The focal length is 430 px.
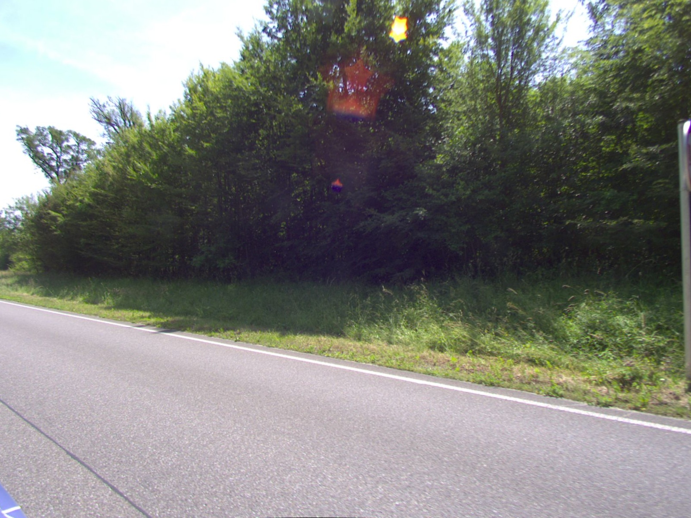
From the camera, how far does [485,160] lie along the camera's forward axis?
40.7 feet

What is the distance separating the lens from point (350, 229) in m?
15.3

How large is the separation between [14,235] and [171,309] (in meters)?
33.8

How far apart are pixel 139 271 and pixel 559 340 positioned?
26.7 metres

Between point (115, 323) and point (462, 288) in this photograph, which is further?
point (115, 323)

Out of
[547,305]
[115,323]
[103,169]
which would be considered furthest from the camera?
[103,169]

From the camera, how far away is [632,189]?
10.6 meters

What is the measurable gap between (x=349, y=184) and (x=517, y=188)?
5.45m

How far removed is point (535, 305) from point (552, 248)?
356 centimetres

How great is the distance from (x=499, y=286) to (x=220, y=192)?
44.0 ft

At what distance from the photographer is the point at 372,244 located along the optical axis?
48.8 ft

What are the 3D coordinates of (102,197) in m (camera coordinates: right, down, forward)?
(-17.20, -4.24, 29.45)

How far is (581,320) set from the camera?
8401mm

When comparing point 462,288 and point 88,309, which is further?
point 88,309

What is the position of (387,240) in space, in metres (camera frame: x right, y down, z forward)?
(1.38, -0.60, 14.50)

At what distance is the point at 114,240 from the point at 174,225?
1122cm

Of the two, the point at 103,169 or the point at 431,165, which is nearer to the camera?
the point at 431,165

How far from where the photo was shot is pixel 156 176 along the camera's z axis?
2274cm

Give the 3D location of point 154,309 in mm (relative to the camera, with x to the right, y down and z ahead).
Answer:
(-6915, 1776, 15168)

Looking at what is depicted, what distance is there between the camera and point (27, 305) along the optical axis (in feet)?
56.8

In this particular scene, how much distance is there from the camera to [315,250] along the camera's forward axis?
15.8 meters

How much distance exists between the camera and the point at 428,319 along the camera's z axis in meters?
9.02

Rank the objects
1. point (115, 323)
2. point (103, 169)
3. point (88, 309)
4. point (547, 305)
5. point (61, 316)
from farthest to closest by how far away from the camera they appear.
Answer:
point (103, 169) → point (88, 309) → point (61, 316) → point (115, 323) → point (547, 305)
